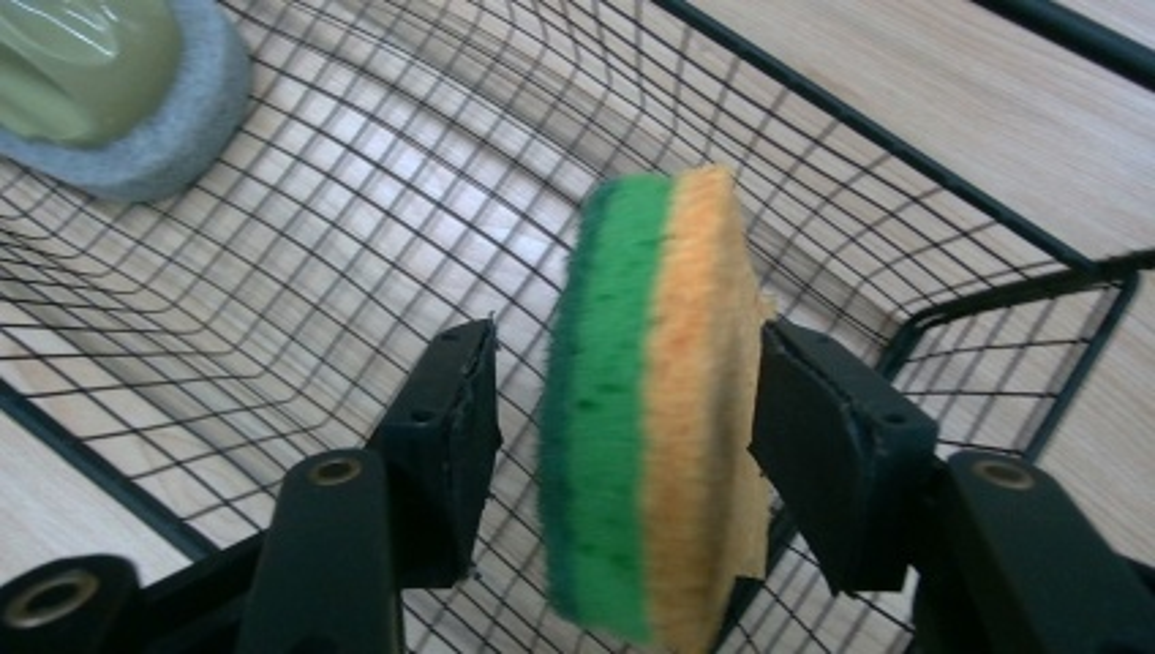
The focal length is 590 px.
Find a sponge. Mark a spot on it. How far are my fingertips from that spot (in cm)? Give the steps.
Where the fingertips would meet: at (623, 361), depth ≈ 11.2 cm
Sponge: at (137, 167), depth ≈ 18.4 cm
Ahead = object depth − fingertip depth = 18.4 − 11.2 = 7.2 cm
Right of the fingertips ≈ -14.6 cm
Down from the fingertips ≈ -5.6 cm
Total distance = √(ahead² + right² + down²) = √(7.2² + (-14.6)² + (-5.6)²) = 17.2 cm
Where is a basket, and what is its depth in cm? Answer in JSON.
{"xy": [222, 314], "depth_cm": 19.6}
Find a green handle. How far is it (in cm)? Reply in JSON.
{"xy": [91, 50], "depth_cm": 17.2}
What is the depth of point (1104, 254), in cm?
18.8
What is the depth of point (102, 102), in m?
0.175
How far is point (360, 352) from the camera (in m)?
0.193
